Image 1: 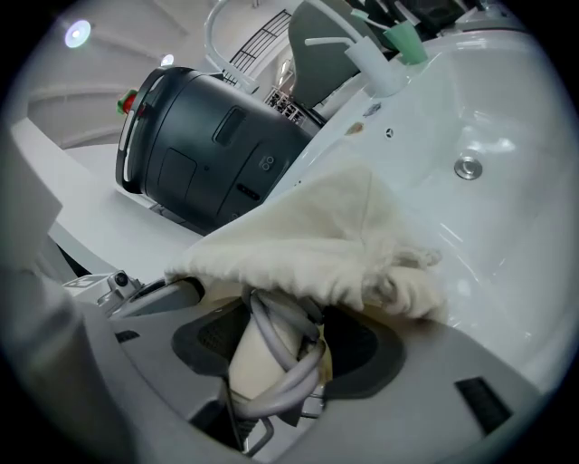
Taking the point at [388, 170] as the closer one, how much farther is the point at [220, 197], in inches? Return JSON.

{"answer_in": 11}

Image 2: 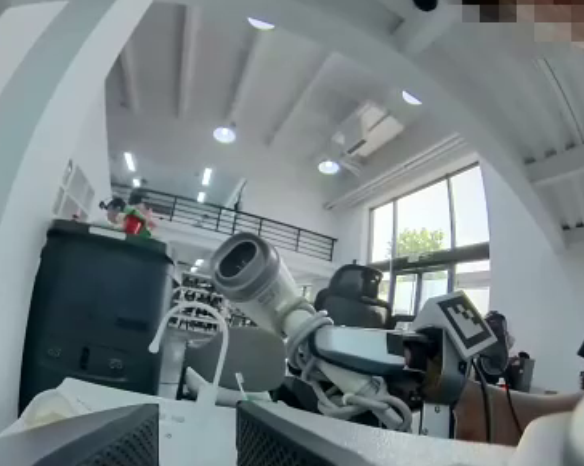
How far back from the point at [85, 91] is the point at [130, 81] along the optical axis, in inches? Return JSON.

{"answer_in": 148}

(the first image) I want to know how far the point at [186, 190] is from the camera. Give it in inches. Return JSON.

{"answer_in": 16}

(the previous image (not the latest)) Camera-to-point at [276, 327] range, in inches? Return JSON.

{"answer_in": 3}

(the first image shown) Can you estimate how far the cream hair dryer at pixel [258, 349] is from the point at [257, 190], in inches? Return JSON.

{"answer_in": 18}

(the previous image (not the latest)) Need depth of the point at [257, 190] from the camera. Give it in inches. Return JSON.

{"answer_in": 18}

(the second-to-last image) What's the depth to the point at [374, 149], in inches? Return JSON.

{"answer_in": 7}

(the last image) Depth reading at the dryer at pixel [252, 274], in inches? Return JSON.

{"answer_in": 9}

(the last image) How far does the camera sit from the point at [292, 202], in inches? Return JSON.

{"answer_in": 304}

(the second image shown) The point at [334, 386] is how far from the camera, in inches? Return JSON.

{"answer_in": 9}

